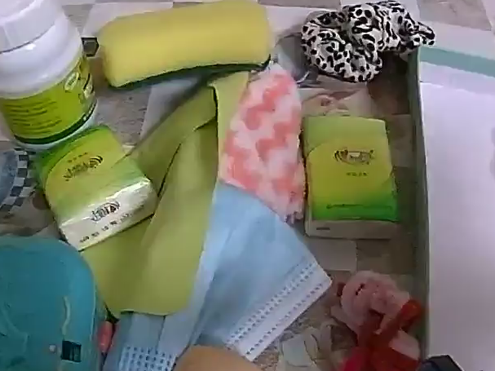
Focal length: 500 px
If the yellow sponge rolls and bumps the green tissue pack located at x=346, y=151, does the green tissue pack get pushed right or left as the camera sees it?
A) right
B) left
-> A) right
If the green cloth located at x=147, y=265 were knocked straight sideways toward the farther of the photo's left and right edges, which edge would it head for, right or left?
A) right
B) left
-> A) right
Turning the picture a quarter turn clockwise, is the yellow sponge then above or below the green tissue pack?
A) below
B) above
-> B) above
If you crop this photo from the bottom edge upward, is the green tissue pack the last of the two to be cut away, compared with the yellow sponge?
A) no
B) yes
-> A) no
